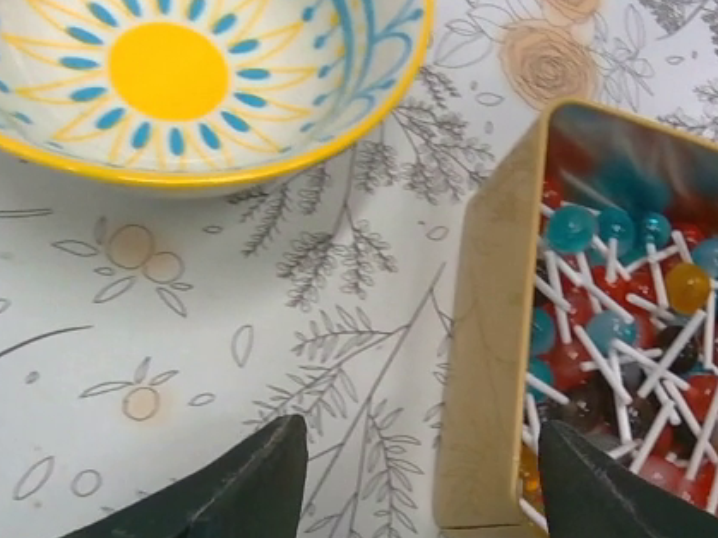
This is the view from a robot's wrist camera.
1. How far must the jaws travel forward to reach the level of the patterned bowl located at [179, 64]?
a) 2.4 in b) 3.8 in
b)
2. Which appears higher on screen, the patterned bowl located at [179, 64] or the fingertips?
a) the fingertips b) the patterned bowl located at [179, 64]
b)
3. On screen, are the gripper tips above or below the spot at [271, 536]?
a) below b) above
b)
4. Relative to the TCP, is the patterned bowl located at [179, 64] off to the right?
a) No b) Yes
a)
